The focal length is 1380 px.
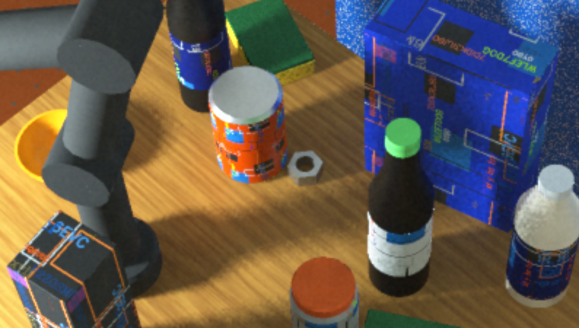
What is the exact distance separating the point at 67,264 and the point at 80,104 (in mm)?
133

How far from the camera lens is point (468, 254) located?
1.383 metres

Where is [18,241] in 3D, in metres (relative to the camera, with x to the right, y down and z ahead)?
(-0.280, 0.080, 1.419)

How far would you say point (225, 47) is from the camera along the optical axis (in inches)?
56.70

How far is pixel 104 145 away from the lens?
3.871 feet

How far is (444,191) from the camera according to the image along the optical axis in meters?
1.400

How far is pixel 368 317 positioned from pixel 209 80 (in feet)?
1.048

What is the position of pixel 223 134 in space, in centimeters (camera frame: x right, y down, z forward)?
(-6.6, -2.9, 138.5)

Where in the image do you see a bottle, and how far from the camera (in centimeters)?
[196, 24], 138.7 centimeters

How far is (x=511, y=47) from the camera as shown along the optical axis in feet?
4.088

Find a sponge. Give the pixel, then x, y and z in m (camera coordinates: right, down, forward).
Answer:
(270,40), at (-0.021, -0.135, 1.519)

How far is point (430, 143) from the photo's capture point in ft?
4.424

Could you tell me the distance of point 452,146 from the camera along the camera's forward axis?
1333 mm

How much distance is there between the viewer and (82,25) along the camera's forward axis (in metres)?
1.047
